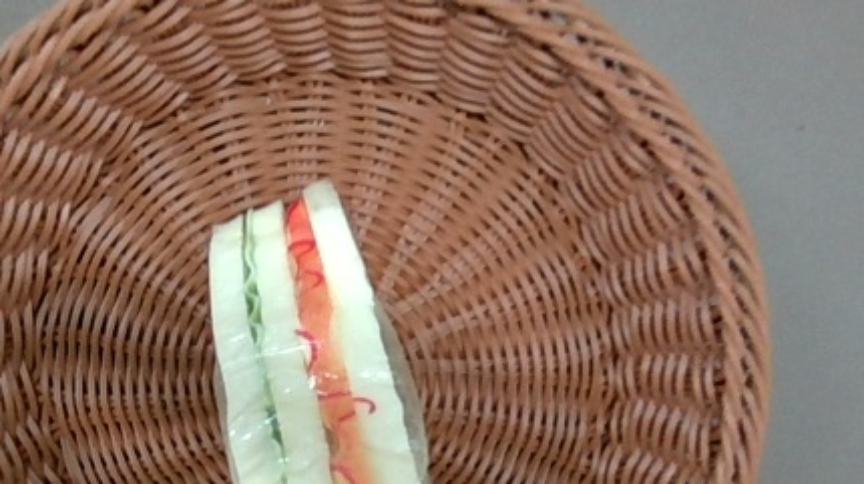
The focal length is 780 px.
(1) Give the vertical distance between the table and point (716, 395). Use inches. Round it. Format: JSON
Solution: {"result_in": 2}
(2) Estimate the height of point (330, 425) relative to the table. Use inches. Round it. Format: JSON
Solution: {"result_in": 4}
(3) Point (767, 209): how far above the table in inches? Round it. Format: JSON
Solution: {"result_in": 0}
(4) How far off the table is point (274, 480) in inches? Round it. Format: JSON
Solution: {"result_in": 4}
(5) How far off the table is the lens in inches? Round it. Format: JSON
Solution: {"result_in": 12}
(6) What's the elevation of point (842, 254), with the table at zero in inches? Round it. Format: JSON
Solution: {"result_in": 0}
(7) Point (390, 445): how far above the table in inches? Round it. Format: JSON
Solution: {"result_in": 4}
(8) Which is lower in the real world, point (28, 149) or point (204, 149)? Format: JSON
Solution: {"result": "point (204, 149)"}
